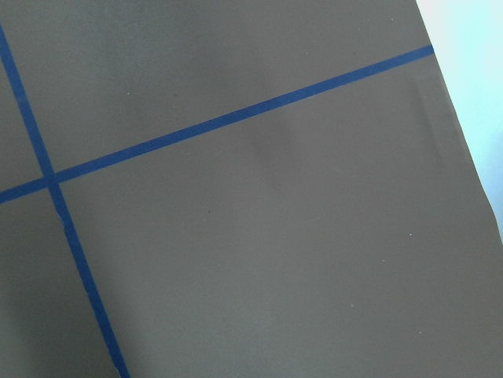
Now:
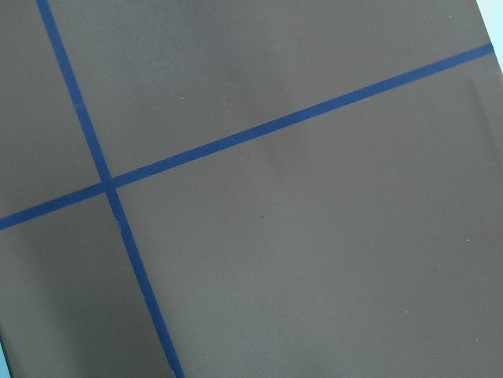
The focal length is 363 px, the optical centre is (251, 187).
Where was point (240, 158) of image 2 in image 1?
[187, 154]
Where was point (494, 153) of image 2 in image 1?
[435, 150]
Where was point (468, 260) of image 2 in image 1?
[411, 254]
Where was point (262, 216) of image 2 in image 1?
[209, 212]
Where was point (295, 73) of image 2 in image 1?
[242, 71]
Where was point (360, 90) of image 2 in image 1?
[306, 88]
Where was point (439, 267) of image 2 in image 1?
[384, 261]
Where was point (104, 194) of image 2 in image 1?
[46, 189]
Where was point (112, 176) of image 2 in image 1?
[55, 170]
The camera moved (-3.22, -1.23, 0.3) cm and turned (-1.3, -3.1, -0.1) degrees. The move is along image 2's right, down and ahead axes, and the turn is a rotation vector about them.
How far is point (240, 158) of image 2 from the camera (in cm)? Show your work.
In image 1: (187, 154)
Lens distortion: small
Without the rotation = (187, 154) rotated by (1.3, 3.1, 0.1) degrees = (207, 146)
Shift in x = 207 - 240 = -33 px
Pixels from centre = 207 - 251 = -44 px
Depth = (focal length * move right - pixels from centre * move ahead) / shift = (363 * (-3.22) - (-44) * 0.3) / (-33) = (-1168.86 - (-13.2)) / (-33) = -1155.66 / (-33) = 35.0 cm
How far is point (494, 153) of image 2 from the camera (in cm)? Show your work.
In image 1: (435, 150)
Lens distortion: small
Without the rotation = (435, 150) rotated by (1.3, 3.1, 0.1) degrees = (461, 141)
Shift in x = 461 - 494 = -33 px
Pixels from centre = 461 - 251 = 210 px
Depth = (focal length * move right - pixels from centre * move ahead) / shift = (363 * (-3.22) - 210 * 0.3) / (-33) = (-1168.86 - 63) / (-33) = -1231.86 / (-33) = 37.3 cm
